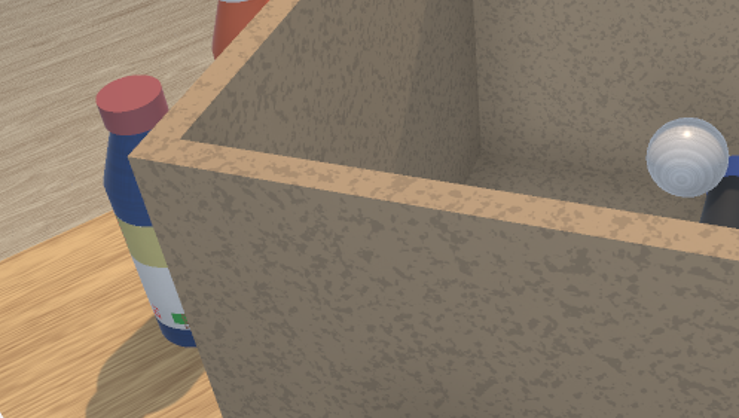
Prompt: closest to cam between the point at (x=6, y=209) and the point at (x=139, y=387)? Format: JSON
Response: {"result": "point at (x=139, y=387)"}

Prompt: Tell me how far into the scene the ball at (x=687, y=156) sits, measured from the camera. Report lengths in inches. Format: JSON
Response: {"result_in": 18.8}

Prompt: What is the distance between the camera and the point at (x=580, y=274)? Report lengths in inches. Format: JSON
Response: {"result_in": 9.4}

Prompt: How far is the point at (x=528, y=136) from where the picture was taken? Report lengths in inches. Format: JSON
Response: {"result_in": 23.0}

Prompt: Along the viewing direction, how far away is the point at (x=266, y=274)? Report lengths in inches. Format: JSON
Response: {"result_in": 11.4}

